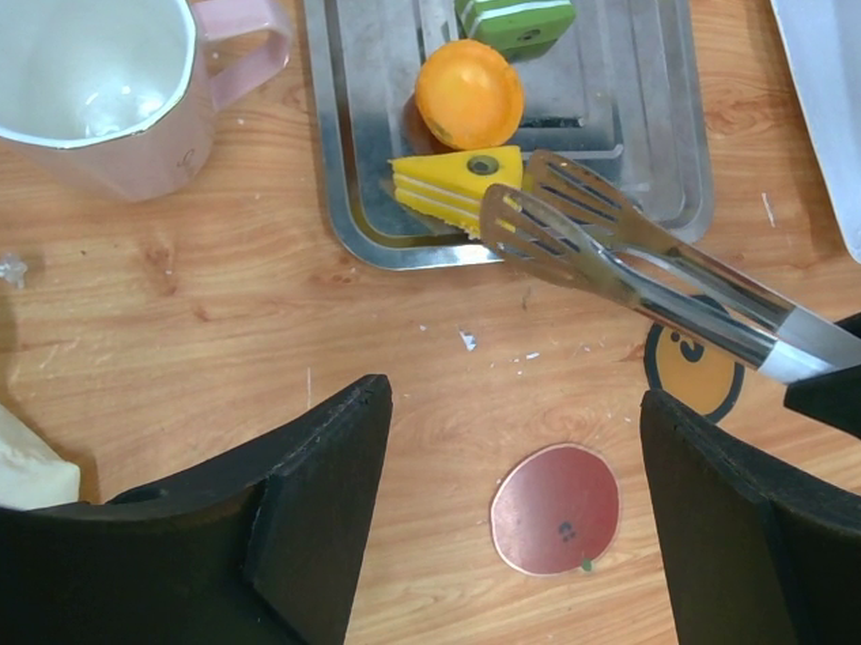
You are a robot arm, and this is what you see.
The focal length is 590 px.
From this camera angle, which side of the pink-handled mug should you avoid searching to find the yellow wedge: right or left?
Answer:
left
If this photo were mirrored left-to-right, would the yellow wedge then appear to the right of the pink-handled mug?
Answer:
no
